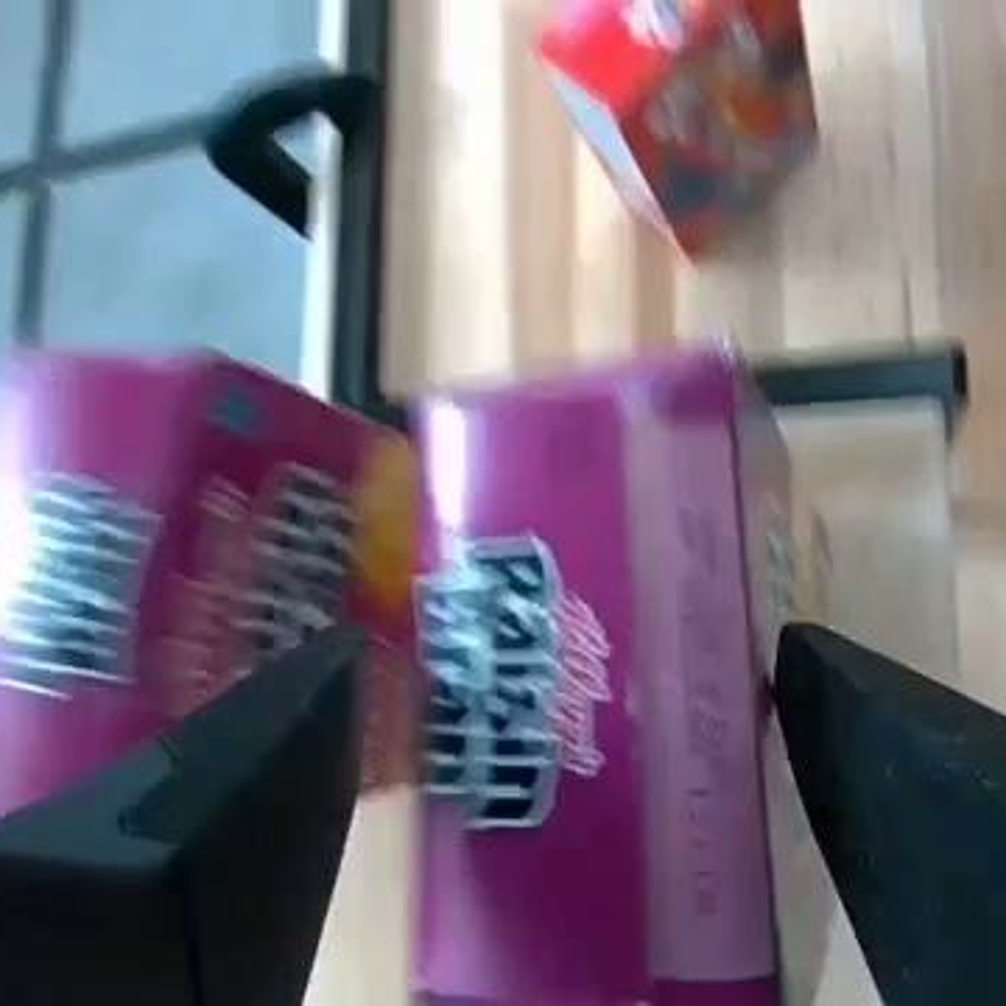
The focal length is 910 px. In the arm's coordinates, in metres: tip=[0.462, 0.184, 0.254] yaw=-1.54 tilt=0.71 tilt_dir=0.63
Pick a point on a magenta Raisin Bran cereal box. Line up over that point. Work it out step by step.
Magenta Raisin Bran cereal box: at (604, 476)
Going straight down, the gripper lands at: (586, 669)
Gap right in the picture ≈ 0.011 m
Gap up in the picture ≈ 0.019 m
Picture right, in the arm's axes = (cos(yaw), sin(yaw)) = (cos(-1.54), sin(-1.54)) = (0.031, -1.000)
Picture up, in the arm's axes = (-sin(yaw), cos(yaw)) = (1.000, 0.031)
Move = gap right × picture right + gap up × picture up = 0.011 × (0.031, -1.000) + 0.019 × (1.000, 0.031) = (0.019, -0.010) m
New position = tip + move = (0.462, 0.184) + (0.019, -0.010) = (0.481, 0.174) m
Distance to move = √(0.019² + (-0.010)²) = 0.021 m
Lined up to begin with (within 0.02 m)? 0.021 ≥ 0.02, so no
